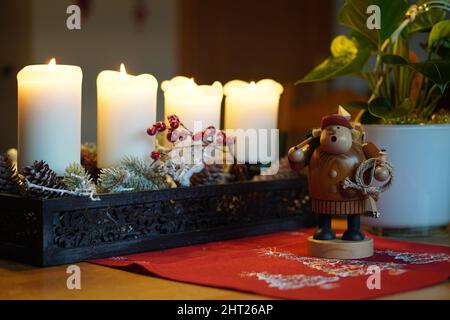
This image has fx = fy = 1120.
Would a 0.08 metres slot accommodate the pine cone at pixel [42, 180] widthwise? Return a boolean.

true

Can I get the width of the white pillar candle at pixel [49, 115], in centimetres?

Close to 7.1 centimetres.

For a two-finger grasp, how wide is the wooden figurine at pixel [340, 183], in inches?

3.7 inches

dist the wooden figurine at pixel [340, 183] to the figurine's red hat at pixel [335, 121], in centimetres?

Best guess: 7.0 centimetres.

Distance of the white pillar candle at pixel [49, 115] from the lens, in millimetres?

Somewhere near 1292 millimetres.

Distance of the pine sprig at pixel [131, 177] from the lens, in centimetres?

It's roughly 131.3 centimetres from the lens.

